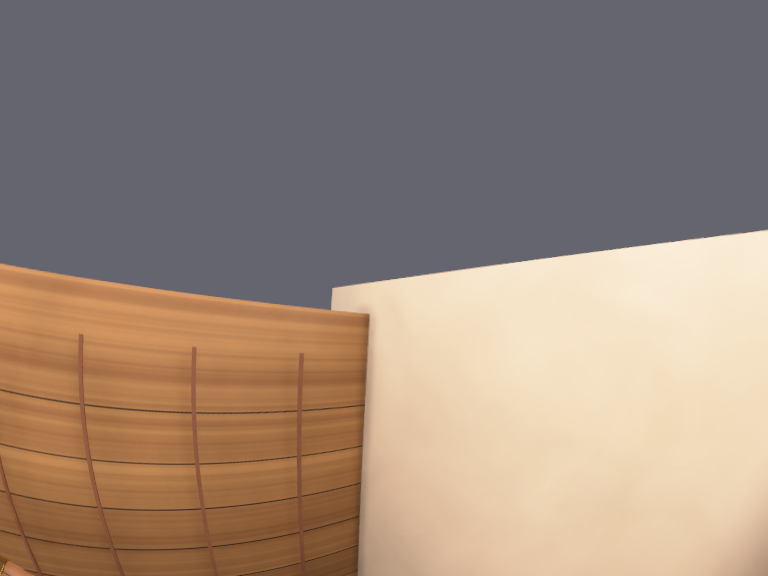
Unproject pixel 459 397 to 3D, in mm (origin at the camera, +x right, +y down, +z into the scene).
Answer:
(172, 250, 675)

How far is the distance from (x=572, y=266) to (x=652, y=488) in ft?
1.432

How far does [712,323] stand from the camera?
0.294 metres

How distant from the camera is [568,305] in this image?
51.0 centimetres

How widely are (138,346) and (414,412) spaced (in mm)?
703

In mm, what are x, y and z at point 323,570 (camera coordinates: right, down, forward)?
(-209, 977, 765)

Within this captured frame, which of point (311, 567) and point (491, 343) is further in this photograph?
point (311, 567)

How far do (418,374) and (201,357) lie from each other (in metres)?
0.545

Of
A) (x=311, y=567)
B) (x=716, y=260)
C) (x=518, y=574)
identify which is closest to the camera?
(x=716, y=260)

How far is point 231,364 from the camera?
70.1 cm

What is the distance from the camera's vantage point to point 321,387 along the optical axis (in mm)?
854

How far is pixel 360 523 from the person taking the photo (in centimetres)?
87.7

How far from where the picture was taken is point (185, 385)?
0.621 meters

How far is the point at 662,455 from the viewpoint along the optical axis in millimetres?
317

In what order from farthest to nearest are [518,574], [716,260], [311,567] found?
[311,567]
[518,574]
[716,260]

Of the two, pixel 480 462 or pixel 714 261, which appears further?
pixel 480 462

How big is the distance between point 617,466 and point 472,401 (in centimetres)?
34.6

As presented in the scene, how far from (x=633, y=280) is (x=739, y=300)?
7.98 inches

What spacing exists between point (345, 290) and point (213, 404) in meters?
0.602

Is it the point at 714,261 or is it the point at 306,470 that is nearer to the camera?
the point at 714,261

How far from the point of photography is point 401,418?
0.809m

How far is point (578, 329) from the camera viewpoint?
1.603ft

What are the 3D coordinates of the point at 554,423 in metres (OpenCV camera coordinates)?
(0.318, 0.253, 0.491)
